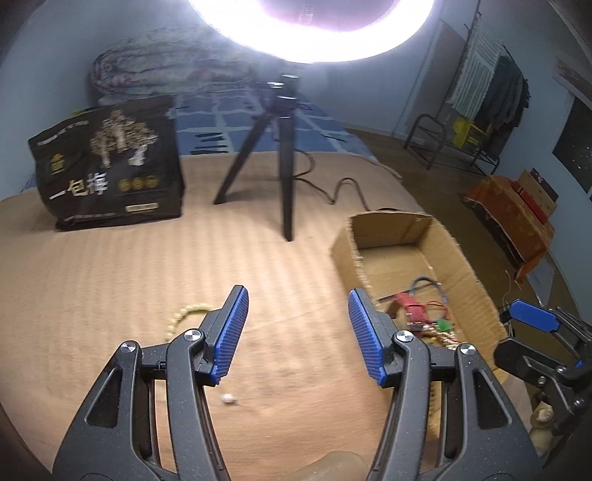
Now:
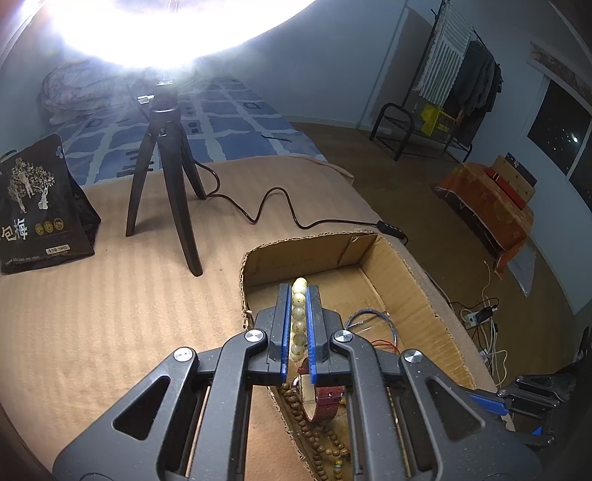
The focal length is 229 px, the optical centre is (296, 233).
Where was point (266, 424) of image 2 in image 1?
[354, 364]
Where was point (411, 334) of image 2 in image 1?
[458, 298]
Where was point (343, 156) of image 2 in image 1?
[380, 161]
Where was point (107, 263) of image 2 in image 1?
[197, 225]
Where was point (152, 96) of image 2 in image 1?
[280, 84]
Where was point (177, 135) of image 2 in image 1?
[293, 119]
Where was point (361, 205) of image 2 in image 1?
[410, 200]
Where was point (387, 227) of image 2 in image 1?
hidden
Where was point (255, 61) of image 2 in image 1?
hidden
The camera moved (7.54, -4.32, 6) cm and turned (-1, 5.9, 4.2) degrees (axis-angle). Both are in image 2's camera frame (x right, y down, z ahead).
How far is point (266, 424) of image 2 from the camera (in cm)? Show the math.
Match in image 1: (354, 364)
Lens distortion: too large to triangulate
Depth by eye ≈ 14.9 cm
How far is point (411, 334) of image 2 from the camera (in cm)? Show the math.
Match in image 1: (458, 298)
Lens distortion: too large to triangulate
Depth by eye ≈ 22.2 cm
